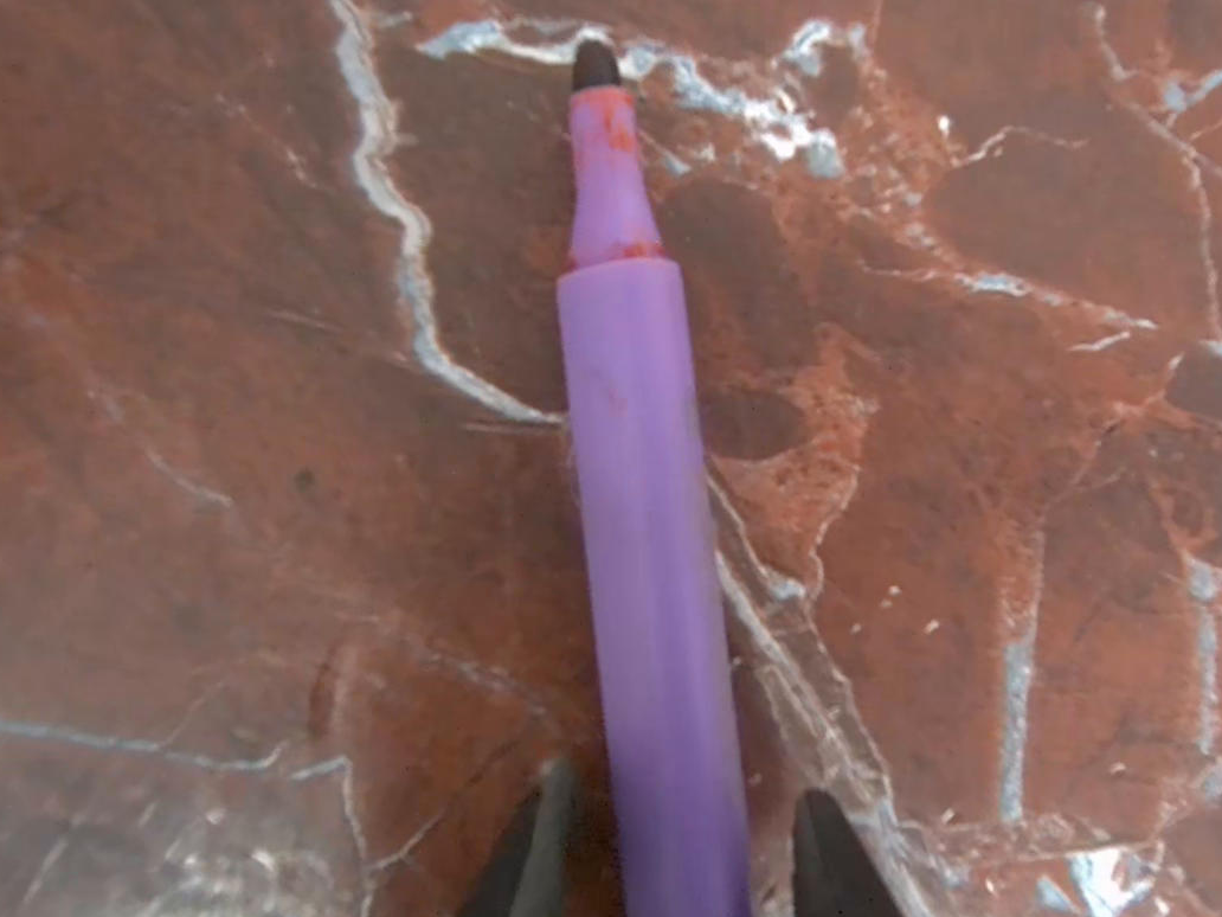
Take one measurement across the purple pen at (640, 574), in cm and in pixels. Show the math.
Physical size ~ 1.4 cm
Edges: (588, 580), (714, 566)
Apparent size = sqrt((714 - 588)**2 + (580 - 566)**2) = 127 px
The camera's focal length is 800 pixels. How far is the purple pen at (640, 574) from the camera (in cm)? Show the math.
Depth = focal length * physical size / apparent size = 800 * 1.4 / 127 = 8.8 cm
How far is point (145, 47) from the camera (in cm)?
9.3
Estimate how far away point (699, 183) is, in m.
0.104
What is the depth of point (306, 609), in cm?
9.4
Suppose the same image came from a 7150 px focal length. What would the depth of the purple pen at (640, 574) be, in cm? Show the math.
Depth = focal length * physical size / apparent size = 7150 * 1.4 / 127 = 78.8 cm
